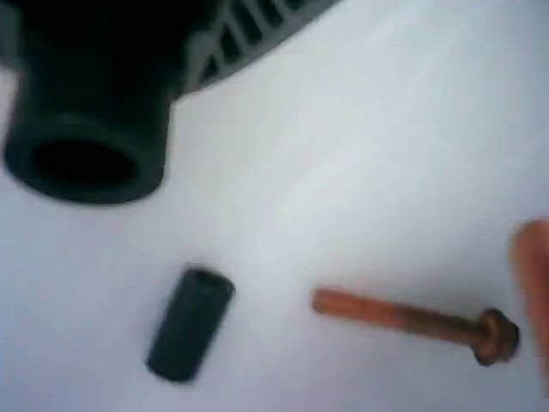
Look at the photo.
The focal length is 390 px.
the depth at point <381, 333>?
22.8 cm.

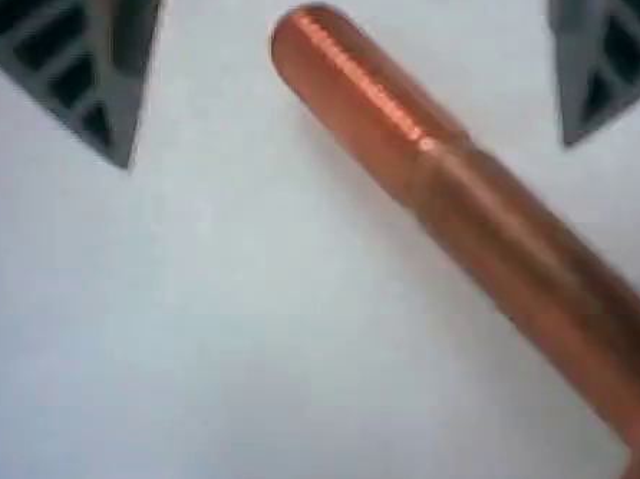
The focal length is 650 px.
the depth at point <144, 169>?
13.2 cm.

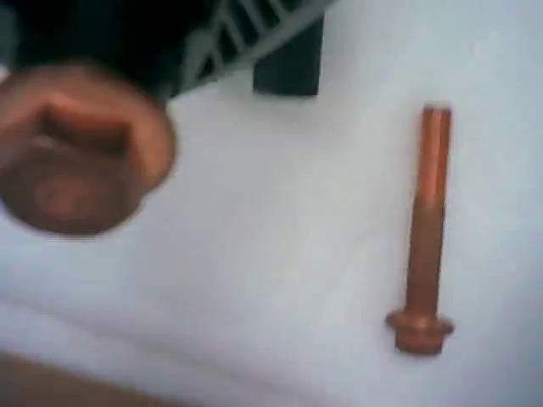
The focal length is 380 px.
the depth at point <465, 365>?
22.0 cm.

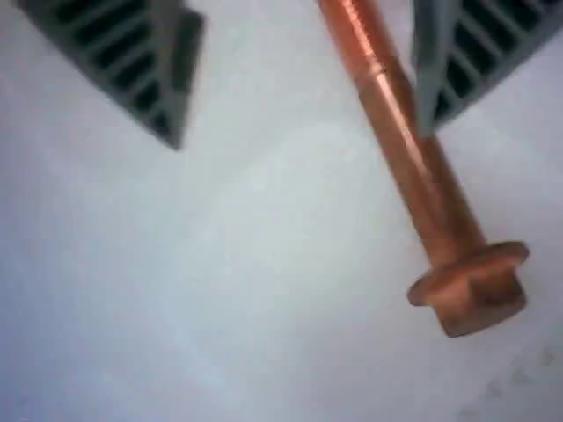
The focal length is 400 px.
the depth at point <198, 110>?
14.4 cm.

